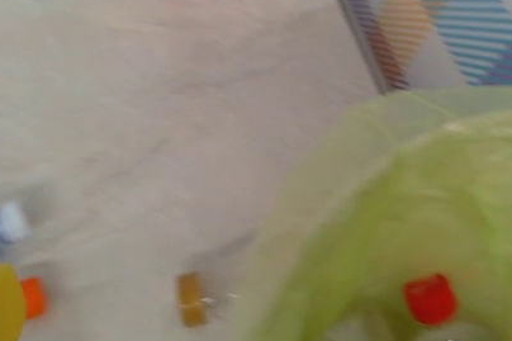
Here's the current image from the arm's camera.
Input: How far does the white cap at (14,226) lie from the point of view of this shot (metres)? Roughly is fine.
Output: Approximately 0.39 metres.
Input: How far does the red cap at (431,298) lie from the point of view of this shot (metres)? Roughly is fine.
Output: Approximately 0.29 metres.
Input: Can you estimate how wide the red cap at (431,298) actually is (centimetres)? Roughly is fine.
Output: That'd be about 3 centimetres.
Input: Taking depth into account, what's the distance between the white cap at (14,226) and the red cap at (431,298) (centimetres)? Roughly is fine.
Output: 31 centimetres
